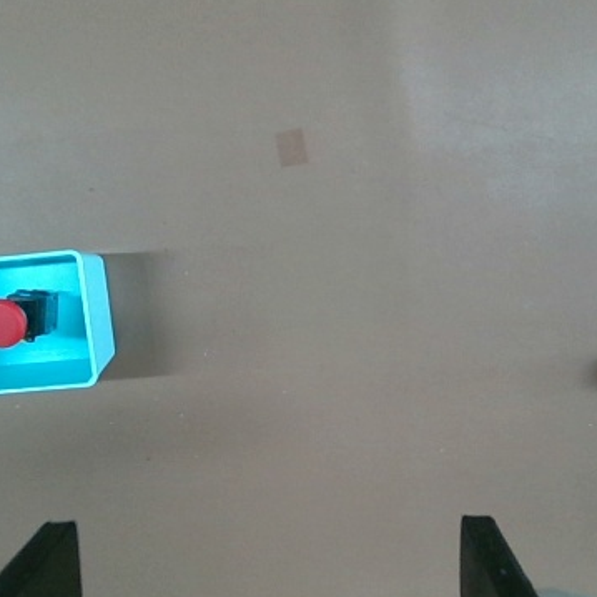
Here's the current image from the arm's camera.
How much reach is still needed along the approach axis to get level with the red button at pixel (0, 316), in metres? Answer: 0.327 m ahead.
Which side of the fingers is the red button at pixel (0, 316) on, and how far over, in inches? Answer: For the red button at pixel (0, 316): 9.0 in to the left.
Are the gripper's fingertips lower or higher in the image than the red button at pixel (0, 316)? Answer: In the image, the gripper's fingertips appear lower than the red button at pixel (0, 316).
